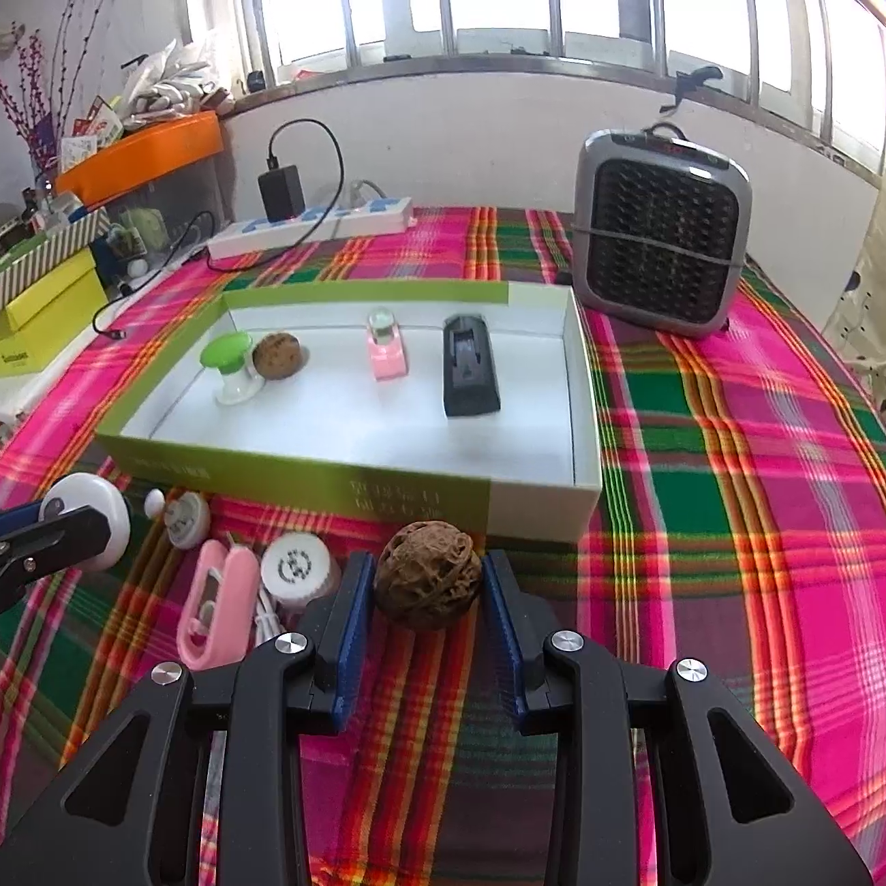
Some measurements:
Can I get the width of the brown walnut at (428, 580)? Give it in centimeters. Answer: That'd be about 2.8 centimeters.
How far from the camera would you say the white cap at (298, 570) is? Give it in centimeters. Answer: Estimated at 13.7 centimeters.
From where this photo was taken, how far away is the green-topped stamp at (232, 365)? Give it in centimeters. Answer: Looks like 21.3 centimeters.
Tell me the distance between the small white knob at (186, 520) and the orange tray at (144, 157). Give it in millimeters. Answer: ~527 millimeters
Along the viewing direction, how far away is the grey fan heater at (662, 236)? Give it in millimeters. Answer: I'd estimate 198 millimeters.
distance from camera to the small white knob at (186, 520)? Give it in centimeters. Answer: Somewhere near 15.8 centimeters.
